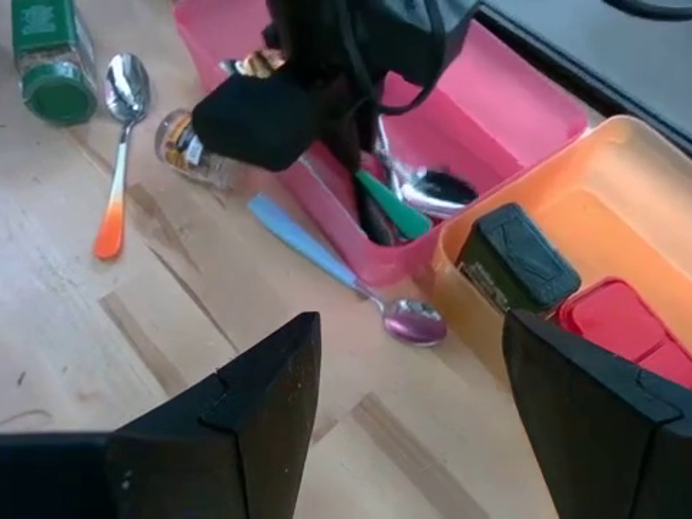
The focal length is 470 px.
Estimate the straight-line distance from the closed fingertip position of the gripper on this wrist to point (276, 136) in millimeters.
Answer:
148

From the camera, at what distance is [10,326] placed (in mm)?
290

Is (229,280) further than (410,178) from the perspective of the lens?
No

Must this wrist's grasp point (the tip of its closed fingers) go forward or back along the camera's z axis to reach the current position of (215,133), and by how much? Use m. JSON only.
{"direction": "forward", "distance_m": 0.131}

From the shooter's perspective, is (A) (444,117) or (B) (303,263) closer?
(B) (303,263)

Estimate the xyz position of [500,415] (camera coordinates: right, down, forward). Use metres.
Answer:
(0.092, 0.093, 0.273)

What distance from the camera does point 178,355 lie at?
28.5cm

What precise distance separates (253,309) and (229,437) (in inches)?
9.71

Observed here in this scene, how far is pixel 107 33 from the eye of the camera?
41.7 centimetres

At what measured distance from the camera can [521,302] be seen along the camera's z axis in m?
0.23

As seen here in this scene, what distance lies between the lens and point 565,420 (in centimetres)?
8.3

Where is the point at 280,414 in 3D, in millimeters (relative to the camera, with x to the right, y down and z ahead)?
(-10, 25, 75)

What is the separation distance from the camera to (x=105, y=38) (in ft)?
1.36

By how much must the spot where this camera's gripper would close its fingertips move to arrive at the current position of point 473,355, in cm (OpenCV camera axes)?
(6.2, 4.2, 18.1)

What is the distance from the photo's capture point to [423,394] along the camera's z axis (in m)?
0.28

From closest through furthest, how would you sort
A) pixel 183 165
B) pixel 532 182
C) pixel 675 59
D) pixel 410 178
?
1. pixel 532 182
2. pixel 183 165
3. pixel 410 178
4. pixel 675 59

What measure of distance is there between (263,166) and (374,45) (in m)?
0.09

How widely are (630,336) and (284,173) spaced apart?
0.23 meters

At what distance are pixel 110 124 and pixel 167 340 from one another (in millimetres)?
186

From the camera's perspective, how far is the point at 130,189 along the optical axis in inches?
13.39

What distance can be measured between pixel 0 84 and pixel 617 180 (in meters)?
0.49

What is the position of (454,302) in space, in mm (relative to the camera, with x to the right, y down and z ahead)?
(63, 25, 268)

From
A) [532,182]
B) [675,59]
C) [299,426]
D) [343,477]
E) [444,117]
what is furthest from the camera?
[675,59]

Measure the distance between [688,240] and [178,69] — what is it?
0.42 meters

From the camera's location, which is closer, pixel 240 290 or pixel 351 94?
pixel 351 94

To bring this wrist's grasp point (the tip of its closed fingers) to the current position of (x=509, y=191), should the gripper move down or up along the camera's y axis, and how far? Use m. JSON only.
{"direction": "up", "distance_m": 0.059}

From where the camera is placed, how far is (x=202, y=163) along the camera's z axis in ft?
1.04
